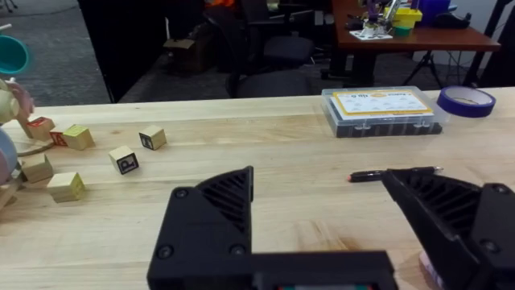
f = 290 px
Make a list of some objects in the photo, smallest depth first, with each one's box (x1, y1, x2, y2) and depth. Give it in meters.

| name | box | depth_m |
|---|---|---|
| wooden letter block | [47, 172, 85, 203] | 0.384 |
| black pen | [347, 167, 443, 183] | 0.410 |
| wooden letter block | [22, 154, 53, 183] | 0.422 |
| wooden letter block | [109, 146, 139, 175] | 0.430 |
| wooden letter block | [139, 126, 167, 150] | 0.473 |
| wooden letter block | [62, 125, 94, 151] | 0.474 |
| wooden letter block | [50, 126, 68, 146] | 0.490 |
| wooden letter block | [27, 117, 55, 141] | 0.491 |
| clear plastic organizer box | [322, 86, 449, 138] | 0.496 |
| blue tape roll | [437, 86, 496, 118] | 0.560 |
| brown desk | [331, 0, 501, 85] | 1.419 |
| yellow plastic bin | [385, 7, 422, 28] | 1.447 |
| black office chair | [204, 6, 311, 98] | 1.452 |
| black office chair | [239, 0, 315, 67] | 1.922 |
| black tripod | [402, 51, 443, 88] | 2.339 |
| cardboard box | [163, 30, 216, 72] | 2.591 |

